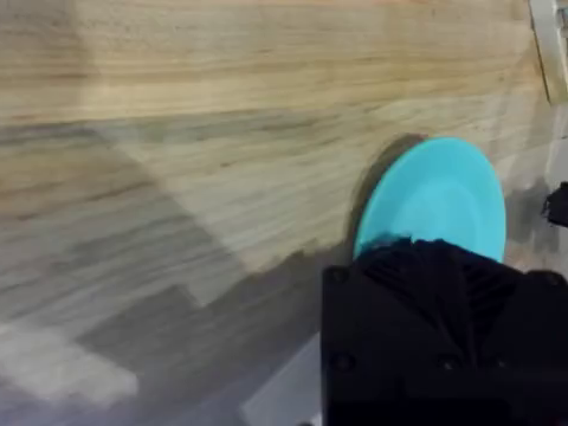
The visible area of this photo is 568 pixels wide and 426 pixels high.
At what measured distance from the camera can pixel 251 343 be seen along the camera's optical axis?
157mm

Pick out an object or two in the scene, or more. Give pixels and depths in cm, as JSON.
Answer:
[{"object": "plate", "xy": [439, 195], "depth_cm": 22.2}]

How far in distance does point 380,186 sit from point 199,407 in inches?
4.40

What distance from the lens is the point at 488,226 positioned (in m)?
0.23

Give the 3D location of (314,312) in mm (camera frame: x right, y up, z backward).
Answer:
(13, -42, -179)

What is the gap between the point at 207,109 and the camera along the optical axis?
0.438 ft

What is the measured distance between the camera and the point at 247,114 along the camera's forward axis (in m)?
0.14

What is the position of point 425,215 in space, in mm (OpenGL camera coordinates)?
(73, -2, -218)

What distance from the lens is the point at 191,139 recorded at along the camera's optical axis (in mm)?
131

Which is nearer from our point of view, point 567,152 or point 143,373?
point 143,373

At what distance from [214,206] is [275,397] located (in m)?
0.08

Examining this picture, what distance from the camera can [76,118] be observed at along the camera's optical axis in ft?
0.36

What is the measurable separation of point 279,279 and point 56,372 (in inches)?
3.02

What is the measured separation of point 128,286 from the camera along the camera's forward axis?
4.83 inches

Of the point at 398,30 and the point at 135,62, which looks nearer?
the point at 135,62

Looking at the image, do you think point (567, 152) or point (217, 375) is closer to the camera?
point (217, 375)

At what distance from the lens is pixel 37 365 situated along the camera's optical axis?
0.11m

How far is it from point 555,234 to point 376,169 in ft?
1.10
